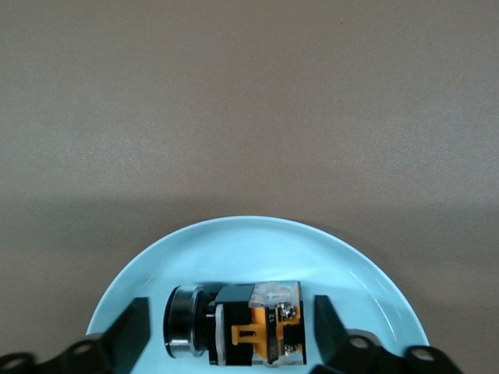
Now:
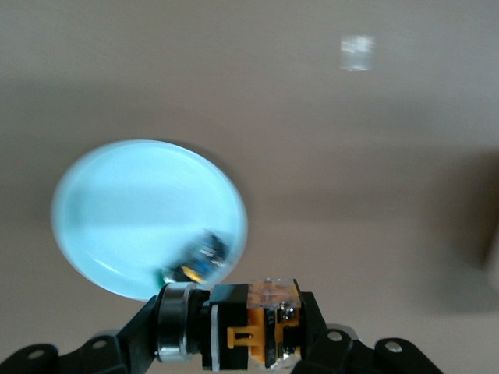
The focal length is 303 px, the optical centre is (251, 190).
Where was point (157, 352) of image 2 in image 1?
on the gripper
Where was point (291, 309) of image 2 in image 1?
moved
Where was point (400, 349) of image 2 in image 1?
on the gripper
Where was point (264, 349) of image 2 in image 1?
moved
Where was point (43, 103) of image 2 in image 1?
[102, 158]
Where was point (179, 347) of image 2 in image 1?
moved
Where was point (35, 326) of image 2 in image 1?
out of view
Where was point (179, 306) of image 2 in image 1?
moved
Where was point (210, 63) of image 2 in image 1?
[364, 88]
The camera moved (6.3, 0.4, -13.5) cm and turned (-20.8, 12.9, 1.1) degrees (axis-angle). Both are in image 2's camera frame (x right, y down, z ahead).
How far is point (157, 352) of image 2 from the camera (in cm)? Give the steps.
In image 1: it moves with the camera, so can't triangulate
Estimated depth ≈ 12.9 cm
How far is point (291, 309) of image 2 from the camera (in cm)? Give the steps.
In image 1: it moved, so can't triangulate
Estimated depth ≈ 12.8 cm
